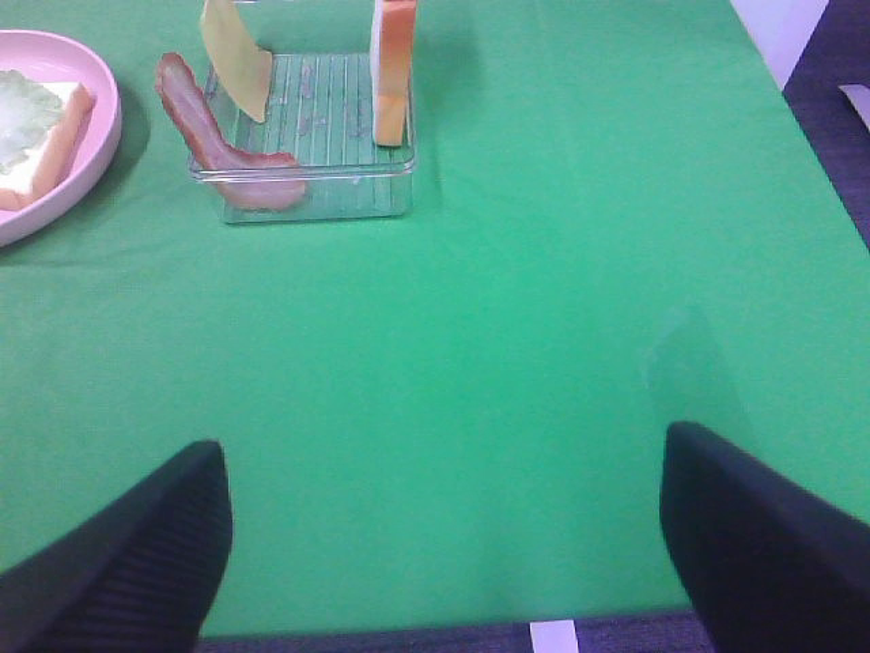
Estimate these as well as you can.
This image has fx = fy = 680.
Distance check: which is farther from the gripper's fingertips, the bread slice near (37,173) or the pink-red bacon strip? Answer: the bread slice
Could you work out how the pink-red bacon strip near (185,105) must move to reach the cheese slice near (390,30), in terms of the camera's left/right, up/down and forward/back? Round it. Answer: right by 12cm / up by 4cm / forward by 0cm
